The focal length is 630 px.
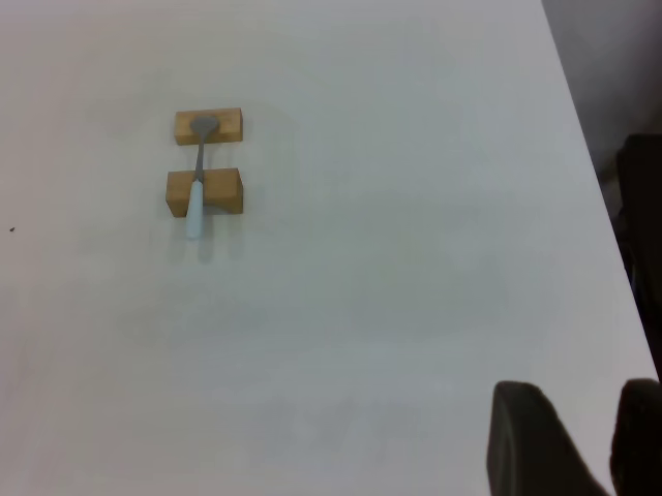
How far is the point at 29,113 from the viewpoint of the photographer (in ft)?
2.127

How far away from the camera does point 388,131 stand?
2.074 feet

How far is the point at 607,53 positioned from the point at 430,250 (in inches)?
25.15

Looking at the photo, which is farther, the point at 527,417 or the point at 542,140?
the point at 542,140

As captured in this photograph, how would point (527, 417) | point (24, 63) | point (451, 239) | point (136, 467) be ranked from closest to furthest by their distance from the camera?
point (527, 417)
point (136, 467)
point (451, 239)
point (24, 63)

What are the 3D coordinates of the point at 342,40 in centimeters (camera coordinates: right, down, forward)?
(1.9, -23.4, 69.3)

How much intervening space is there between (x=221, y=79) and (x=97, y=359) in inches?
12.56

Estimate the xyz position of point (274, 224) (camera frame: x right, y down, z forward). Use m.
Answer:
(-0.047, -0.027, 0.582)

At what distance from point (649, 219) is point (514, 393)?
3.241ft

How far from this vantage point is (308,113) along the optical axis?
0.645 metres

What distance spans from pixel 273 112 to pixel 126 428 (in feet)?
1.103

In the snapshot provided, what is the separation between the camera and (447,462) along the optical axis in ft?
1.570

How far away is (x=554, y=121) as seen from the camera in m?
0.635

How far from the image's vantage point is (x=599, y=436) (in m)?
0.487

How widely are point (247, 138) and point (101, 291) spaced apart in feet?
0.672

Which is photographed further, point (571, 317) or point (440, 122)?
point (440, 122)

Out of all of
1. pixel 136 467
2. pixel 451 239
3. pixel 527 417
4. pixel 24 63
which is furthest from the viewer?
pixel 24 63

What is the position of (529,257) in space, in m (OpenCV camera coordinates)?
(0.181, 0.004, 0.562)

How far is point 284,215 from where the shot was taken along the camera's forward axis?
586 millimetres

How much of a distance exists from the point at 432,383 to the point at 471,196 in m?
0.187

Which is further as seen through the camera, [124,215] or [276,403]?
[124,215]

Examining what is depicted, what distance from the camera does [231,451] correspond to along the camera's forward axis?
1.589 ft

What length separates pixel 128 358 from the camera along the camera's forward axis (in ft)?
1.709
